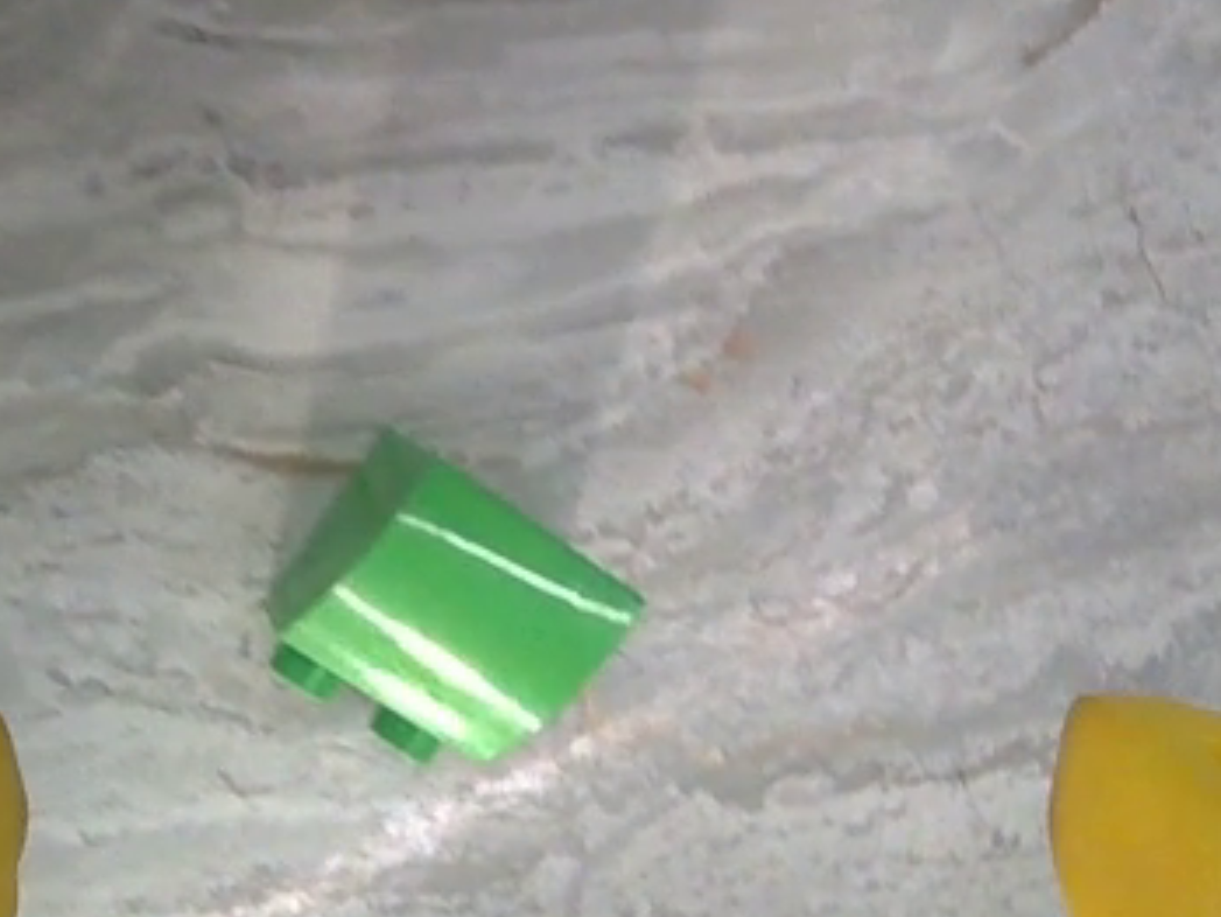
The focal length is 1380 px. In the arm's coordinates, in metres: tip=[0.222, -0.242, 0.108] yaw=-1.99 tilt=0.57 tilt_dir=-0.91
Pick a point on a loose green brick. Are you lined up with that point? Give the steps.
Loose green brick: pixel (453, 603)
Spot straight below the gripper: (359, 597)
Gap right in the image: about 0.010 m
Gap up in the image: about -0.001 m
Image right, in the arm's axes = (cos(yaw), sin(yaw)) = (cos(-1.99), sin(-1.99)) = (-0.407, -0.913)
Image up, in the arm's axes = (-sin(yaw), cos(yaw)) = (0.913, -0.407)
Move = gap right * image right + gap up * image up = 0.010 * (-0.407, -0.913) + (-0.001) * (0.913, -0.407) = (-0.005, -0.009) m
New position = tip + move = (0.222, -0.242) + (-0.005, -0.009) = (0.217, -0.251) m
Length of the move = sqrt((-0.005)^2 + (-0.009)^2) = 0.010 m
Lined up (within 0.02 m)? 0.010 < 0.02, so yes
